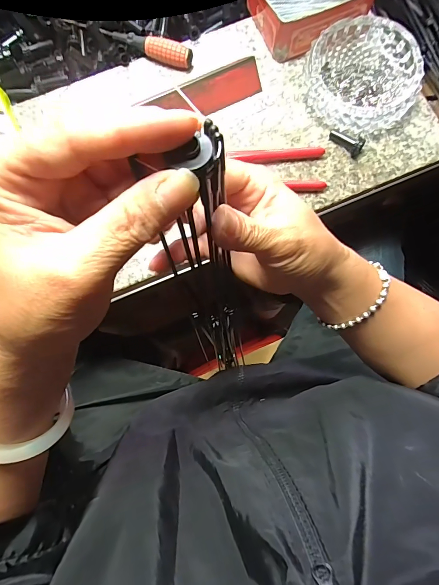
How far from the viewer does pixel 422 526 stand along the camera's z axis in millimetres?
177

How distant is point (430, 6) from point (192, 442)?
548 mm

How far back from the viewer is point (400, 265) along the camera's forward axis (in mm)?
520

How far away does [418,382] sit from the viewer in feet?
0.907

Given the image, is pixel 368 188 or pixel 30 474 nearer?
pixel 30 474

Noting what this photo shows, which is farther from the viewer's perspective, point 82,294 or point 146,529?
point 146,529

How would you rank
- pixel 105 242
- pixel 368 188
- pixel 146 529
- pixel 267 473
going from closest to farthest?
pixel 105 242 → pixel 146 529 → pixel 267 473 → pixel 368 188

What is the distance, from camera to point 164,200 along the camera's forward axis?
120mm

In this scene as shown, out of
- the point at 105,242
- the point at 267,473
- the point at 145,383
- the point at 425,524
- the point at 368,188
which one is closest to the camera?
the point at 105,242

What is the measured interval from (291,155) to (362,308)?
8.13 inches

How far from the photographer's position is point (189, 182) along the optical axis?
0.387 feet

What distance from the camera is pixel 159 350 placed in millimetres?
861

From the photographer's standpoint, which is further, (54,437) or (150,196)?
(54,437)

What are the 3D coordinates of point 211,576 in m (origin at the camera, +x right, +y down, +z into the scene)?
(-0.004, 0.158, 0.185)

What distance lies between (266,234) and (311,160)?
0.244 m

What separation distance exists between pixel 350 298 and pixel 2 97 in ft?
1.420

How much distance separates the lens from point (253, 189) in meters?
0.193

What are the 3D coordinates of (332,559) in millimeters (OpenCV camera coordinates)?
(57, 136, 170)

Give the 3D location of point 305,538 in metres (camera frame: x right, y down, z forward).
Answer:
(0.046, 0.132, 0.179)

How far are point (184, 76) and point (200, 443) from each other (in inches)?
15.95

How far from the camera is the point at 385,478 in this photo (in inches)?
8.15

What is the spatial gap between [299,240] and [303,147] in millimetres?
236

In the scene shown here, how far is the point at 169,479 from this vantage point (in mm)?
253
